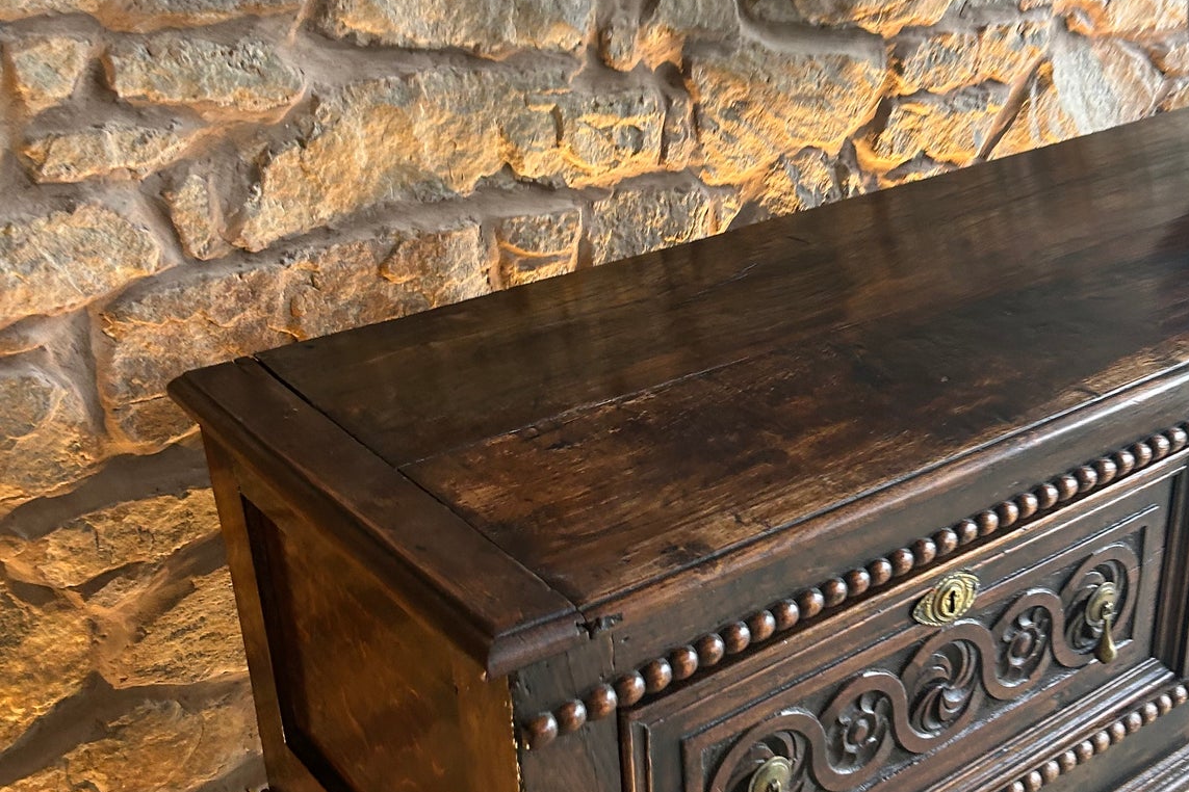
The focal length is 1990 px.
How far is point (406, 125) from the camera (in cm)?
184.3
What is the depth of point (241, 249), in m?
1.797
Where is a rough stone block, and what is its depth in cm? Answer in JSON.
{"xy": [269, 312], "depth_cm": 183.0}
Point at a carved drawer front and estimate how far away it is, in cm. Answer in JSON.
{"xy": [888, 718], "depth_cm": 158.7}
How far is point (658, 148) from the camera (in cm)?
202.1
